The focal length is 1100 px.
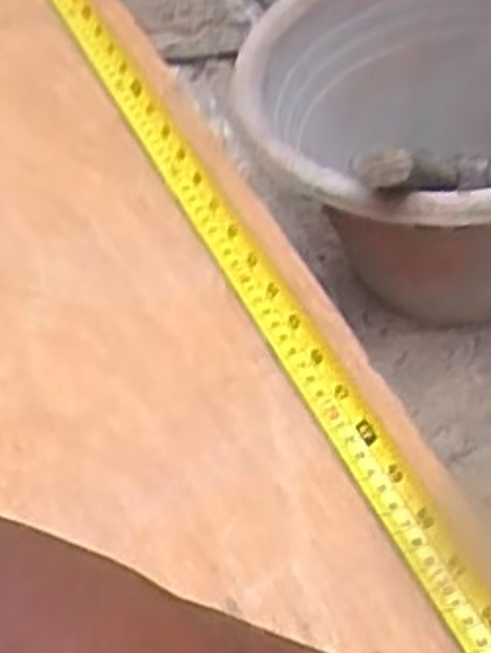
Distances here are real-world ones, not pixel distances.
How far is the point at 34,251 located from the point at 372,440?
0.773ft

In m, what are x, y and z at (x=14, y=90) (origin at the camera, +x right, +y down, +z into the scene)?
(-0.144, -0.145, 0.706)

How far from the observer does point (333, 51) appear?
748 millimetres

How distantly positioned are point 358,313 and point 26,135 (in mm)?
245

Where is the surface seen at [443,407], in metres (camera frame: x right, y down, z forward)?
(0.125, 0.051, 0.690)

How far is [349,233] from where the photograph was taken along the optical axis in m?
0.682

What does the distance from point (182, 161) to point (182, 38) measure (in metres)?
0.459

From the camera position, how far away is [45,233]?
61.3 centimetres

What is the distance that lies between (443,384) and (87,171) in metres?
0.259

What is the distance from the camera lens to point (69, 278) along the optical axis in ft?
1.887

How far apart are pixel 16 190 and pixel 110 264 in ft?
0.376

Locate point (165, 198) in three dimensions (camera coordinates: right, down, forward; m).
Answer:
(-0.044, -0.069, 0.615)

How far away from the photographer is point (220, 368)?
50.9cm

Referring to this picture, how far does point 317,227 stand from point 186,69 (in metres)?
0.260

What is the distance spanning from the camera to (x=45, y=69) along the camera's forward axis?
0.722 meters

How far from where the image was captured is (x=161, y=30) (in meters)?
1.042

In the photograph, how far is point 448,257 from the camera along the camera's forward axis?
0.684m

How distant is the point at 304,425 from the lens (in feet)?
1.588
